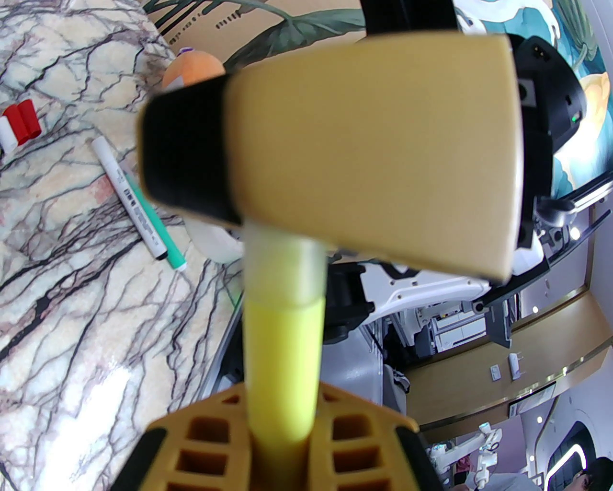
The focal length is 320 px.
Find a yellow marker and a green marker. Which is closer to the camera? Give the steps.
Yellow marker: at (282, 365), depth ≈ 5.4 cm
Green marker: at (164, 235), depth ≈ 31.4 cm
Depths: 5.4 < 31.4
Closer to the camera: yellow marker
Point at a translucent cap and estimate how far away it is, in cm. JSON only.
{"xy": [282, 269], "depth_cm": 5.2}
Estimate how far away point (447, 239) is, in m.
0.037
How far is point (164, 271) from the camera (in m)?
0.315
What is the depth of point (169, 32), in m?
0.513
